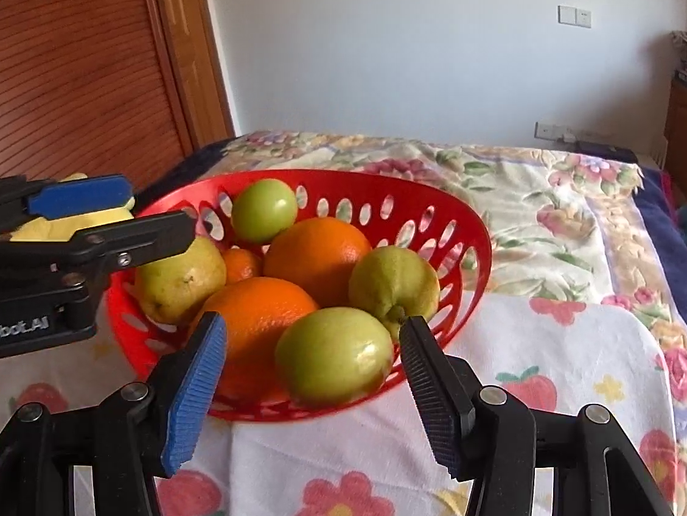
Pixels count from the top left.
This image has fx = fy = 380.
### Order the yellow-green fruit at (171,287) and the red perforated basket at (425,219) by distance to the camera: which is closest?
the yellow-green fruit

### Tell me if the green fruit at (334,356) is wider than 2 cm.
yep

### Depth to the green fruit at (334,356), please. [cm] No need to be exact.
15 cm

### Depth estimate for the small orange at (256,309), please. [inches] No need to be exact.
7 in

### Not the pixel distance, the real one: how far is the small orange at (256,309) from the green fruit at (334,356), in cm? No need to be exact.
6 cm

